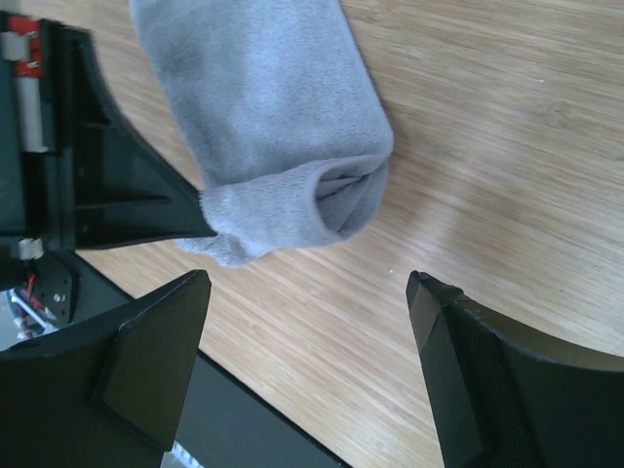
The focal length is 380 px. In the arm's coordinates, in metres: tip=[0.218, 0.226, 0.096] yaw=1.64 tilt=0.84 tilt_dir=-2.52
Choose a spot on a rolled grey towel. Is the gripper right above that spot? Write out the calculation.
Rolled grey towel: at (273, 107)
Where the gripper would land: (384, 240)
Offset right in the picture ≈ -0.067 m
Offset up in the picture ≈ 0.077 m
Picture right, in the arm's axes = (cos(yaw), sin(yaw)) = (cos(1.64), sin(1.64)) = (-0.069, 0.998)
Picture up, in the arm's axes = (-sin(yaw), cos(yaw)) = (-0.998, -0.069)
Move = offset right × picture right + offset up × picture up = -0.067 × (-0.069, 0.998) + 0.077 × (-0.998, -0.069) = (-0.072, -0.072) m
Target = tip + move = (0.218, 0.226) + (-0.072, -0.072) = (0.146, 0.154) m
Length of the move = √((-0.072)² + (-0.072)²) = 0.102 m
Lined up (within 0.02 m)? 0.102 ≥ 0.02, so no
